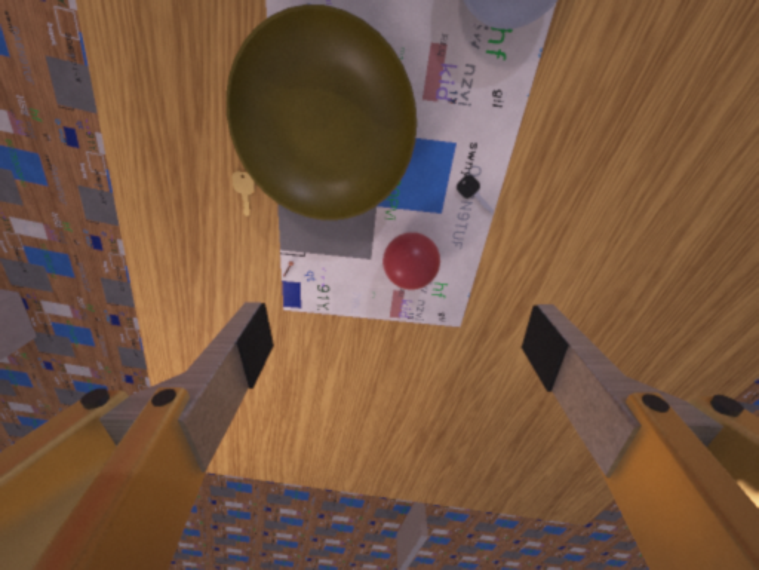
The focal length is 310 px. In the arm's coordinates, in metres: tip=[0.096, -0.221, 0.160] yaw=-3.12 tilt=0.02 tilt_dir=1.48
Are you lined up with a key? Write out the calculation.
Key: pixel (472, 190)
Going straight down, the gripper lands at: (389, 182)
Gap right in the image ≈ 0.093 m
Gap up in the image ≈ -0.013 m
Image right, in the arm's axes = (cos(yaw), sin(yaw)) = (cos(-3.12), sin(-3.12)) = (-1.000, -0.022)
Image up, in the arm's axes = (-sin(yaw), cos(yaw)) = (0.022, -1.000)
Move = gap right * image right + gap up * image up = 0.093 * (-1.000, -0.022) + (-0.013) * (0.022, -1.000) = (-0.093, 0.011) m
Goal = tip + move = (0.096, -0.221) + (-0.093, 0.011) = (0.003, -0.210) m
Distance to move = sqrt((-0.093)^2 + 0.011^2) = 0.094 m
Lined up (within 0.02 m)? 0.094 >= 0.02, so no
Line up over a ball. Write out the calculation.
Ball: pixel (411, 260)
Going straight down, the gripper lands at: (389, 182)
Gap right in the image ≈ 0.023 m
Gap up in the image ≈ -0.072 m
Image right, in the arm's axes = (cos(yaw), sin(yaw)) = (cos(-3.12), sin(-3.12)) = (-1.000, -0.022)
Image up, in the arm's axes = (-sin(yaw), cos(yaw)) = (0.022, -1.000)
Move = gap right * image right + gap up * image up = 0.023 * (-1.000, -0.022) + (-0.072) * (0.022, -1.000) = (-0.025, 0.071) m
Goal = tip + move = (0.096, -0.221) + (-0.025, 0.071) = (0.071, -0.150) m
Distance to move = sqrt((-0.025)^2 + 0.071^2) = 0.075 m
Lined up before the move (within 0.02 m)? 0.075 >= 0.02, so no
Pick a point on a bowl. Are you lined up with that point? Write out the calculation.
Bowl: pixel (320, 112)
Going straight down, the gripper lands at: (389, 182)
Gap right in the image ≈ -0.070 m
Gap up in the image ≈ 0.064 m
Image right, in the arm's axes = (cos(yaw), sin(yaw)) = (cos(-3.12), sin(-3.12)) = (-1.000, -0.022)
Image up, in the arm's axes = (-sin(yaw), cos(yaw)) = (0.022, -1.000)
Move = gap right * image right + gap up * image up = -0.070 * (-1.000, -0.022) + 0.064 * (0.022, -1.000) = (0.071, -0.062) m
Goal = tip + move = (0.096, -0.221) + (0.071, -0.062) = (0.167, -0.283) m
Distance to move = sqrt(0.071^2 + (-0.062)^2) = 0.094 m
Lined up (within 0.02 m)? 0.094 >= 0.02, so no
